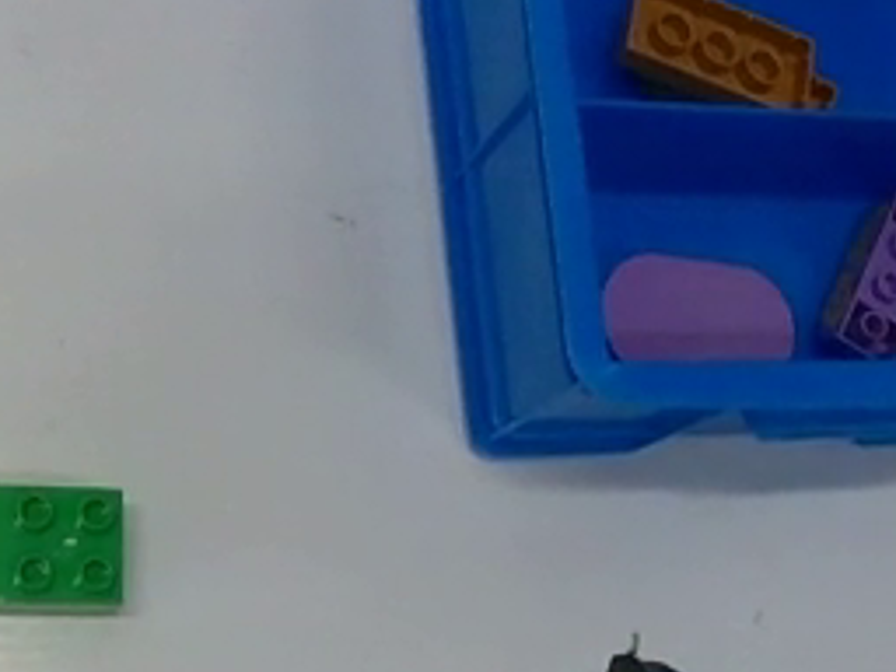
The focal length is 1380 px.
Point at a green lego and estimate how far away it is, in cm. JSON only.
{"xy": [22, 547], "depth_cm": 36.0}
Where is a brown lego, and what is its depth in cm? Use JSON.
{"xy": [701, 43], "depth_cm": 42.7}
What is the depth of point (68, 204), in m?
0.398
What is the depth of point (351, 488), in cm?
40.4
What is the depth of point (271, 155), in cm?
41.6
